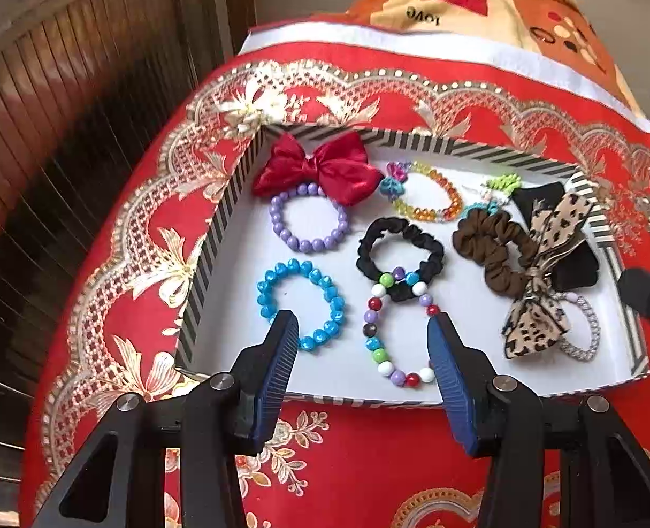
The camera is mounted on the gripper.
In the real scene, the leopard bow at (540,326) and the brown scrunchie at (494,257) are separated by 6.5 centimetres, point to point.
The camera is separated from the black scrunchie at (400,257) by 24.6 centimetres.
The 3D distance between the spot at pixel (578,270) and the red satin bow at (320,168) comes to 23.2 centimetres.
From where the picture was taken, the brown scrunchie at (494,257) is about 22.1 centimetres away.
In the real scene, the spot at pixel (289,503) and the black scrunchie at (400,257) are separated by 19.1 centimetres, point to point.
